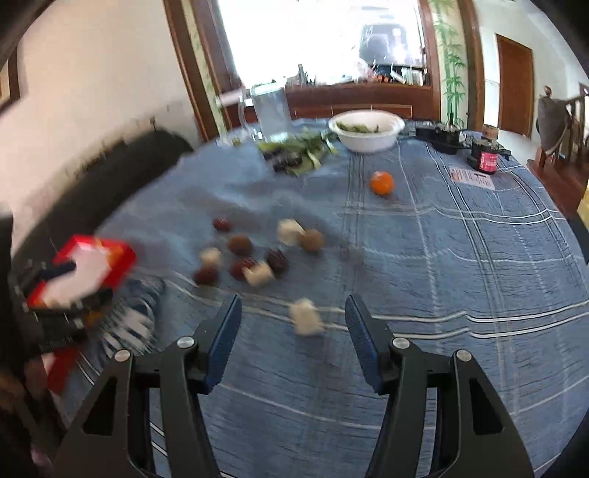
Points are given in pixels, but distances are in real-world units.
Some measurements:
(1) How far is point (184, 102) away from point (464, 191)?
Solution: 188.9cm
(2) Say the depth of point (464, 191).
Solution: 25.6cm
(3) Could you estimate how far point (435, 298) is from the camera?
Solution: 16.0cm
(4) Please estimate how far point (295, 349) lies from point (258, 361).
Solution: 3.0cm
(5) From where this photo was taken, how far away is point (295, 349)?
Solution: 15.8cm
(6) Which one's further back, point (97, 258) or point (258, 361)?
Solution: point (97, 258)
